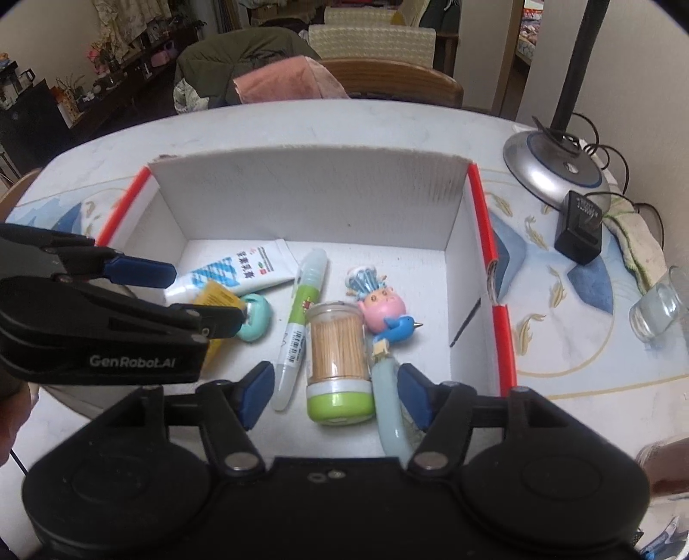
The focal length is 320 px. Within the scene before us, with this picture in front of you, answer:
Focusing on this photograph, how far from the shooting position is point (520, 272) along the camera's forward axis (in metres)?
0.289

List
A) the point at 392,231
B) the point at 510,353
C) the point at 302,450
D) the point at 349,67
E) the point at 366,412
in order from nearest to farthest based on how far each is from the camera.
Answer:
the point at 510,353
the point at 366,412
the point at 302,450
the point at 392,231
the point at 349,67

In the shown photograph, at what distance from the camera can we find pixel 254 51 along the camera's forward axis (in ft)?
2.829

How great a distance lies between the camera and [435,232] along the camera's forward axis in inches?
11.17

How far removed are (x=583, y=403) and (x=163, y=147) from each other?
676 millimetres

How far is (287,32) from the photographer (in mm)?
787

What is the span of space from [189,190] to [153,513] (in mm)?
287

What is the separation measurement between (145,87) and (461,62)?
3.166 m

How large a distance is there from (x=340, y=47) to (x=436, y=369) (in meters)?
1.836

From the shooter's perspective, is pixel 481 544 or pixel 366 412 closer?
pixel 481 544

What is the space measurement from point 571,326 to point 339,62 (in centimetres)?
61.4

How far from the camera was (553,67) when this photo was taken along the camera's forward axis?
1.815 feet

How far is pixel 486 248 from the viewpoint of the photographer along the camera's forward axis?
0.175 metres

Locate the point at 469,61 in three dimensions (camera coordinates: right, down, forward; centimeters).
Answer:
(79.6, -141.4, 144.8)

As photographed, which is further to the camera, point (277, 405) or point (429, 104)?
point (429, 104)

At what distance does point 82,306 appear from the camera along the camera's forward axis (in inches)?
3.40

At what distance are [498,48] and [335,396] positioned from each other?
2.151 meters

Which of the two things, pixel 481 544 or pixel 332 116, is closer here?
pixel 481 544

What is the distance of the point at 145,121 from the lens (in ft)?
6.999

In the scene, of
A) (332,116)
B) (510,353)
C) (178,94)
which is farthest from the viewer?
(178,94)

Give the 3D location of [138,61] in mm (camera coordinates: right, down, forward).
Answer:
(-2153, -2512, 2263)

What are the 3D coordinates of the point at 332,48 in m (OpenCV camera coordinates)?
(-0.030, -1.368, 1.404)

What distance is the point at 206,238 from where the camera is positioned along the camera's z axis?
0.324m
